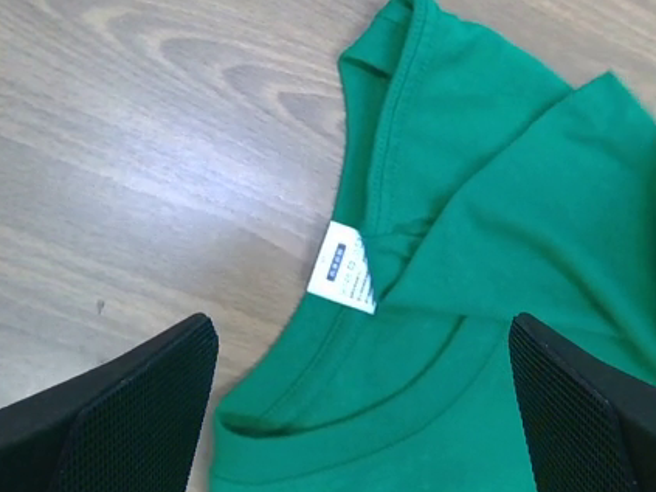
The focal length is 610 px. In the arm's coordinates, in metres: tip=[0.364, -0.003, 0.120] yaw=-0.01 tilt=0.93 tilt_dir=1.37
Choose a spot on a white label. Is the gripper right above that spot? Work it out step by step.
White label: at (340, 277)
Going straight down, the gripper lands at: (310, 297)
Gap right in the image ≈ 0.012 m
Gap up in the image ≈ 0.008 m
Image right, in the arm's axes = (cos(yaw), sin(yaw)) = (cos(-0.01), sin(-0.01)) = (1.000, -0.010)
Image up, in the arm's axes = (-sin(yaw), cos(yaw)) = (0.010, 1.000)
Move = gap right × image right + gap up × image up = 0.012 × (1.000, -0.010) + 0.008 × (0.010, 1.000) = (0.012, 0.008) m
Goal = tip + move = (0.364, -0.003) + (0.012, 0.008) = (0.376, 0.005) m
Length of the move = √(0.012² + 0.008²) = 0.014 m
Lined up (within 0.02 m)? 0.014 < 0.02, so yes
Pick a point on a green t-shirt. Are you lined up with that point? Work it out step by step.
Green t-shirt: at (506, 191)
Going straight down, the gripper lands at: (310, 297)
Gap right in the image ≈ 0.085 m
Gap up in the image ≈ 0.044 m
Image right, in the arm's axes = (cos(yaw), sin(yaw)) = (cos(-0.01), sin(-0.01)) = (1.000, -0.010)
Image up, in the arm's axes = (-sin(yaw), cos(yaw)) = (0.010, 1.000)
Move = gap right × image right + gap up × image up = 0.085 × (1.000, -0.010) + 0.044 × (0.010, 1.000) = (0.085, 0.043) m
Goal = tip + move = (0.364, -0.003) + (0.085, 0.043) = (0.449, 0.040) m
Length of the move = √(0.085² + 0.043²) = 0.095 m
Lined up (within 0.02 m)? 0.095 ≥ 0.02, so no
